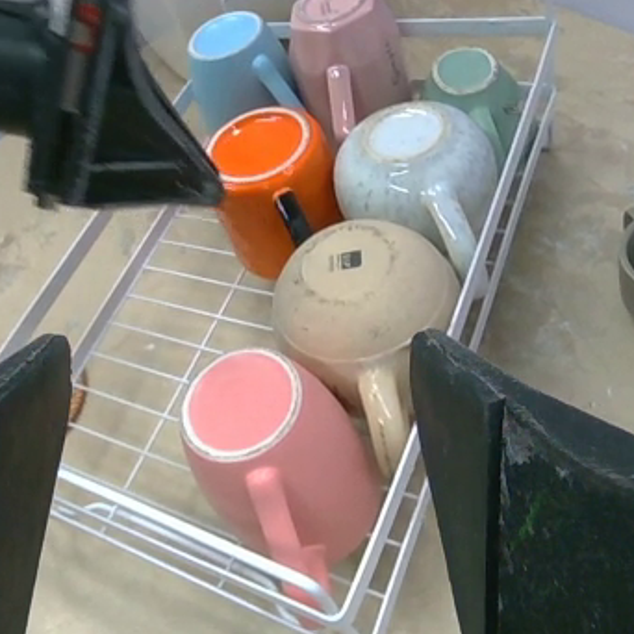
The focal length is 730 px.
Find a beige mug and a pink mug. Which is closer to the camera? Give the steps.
Beige mug: pixel (366, 284), depth ≈ 35.5 cm
Pink mug: pixel (278, 460), depth ≈ 30.3 cm
Depths: 30.3 < 35.5
Answer: pink mug
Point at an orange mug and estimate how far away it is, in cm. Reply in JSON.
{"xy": [271, 154], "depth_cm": 45.2}
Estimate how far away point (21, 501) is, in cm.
11.6
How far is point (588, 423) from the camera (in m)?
0.09
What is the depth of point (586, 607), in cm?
7.3
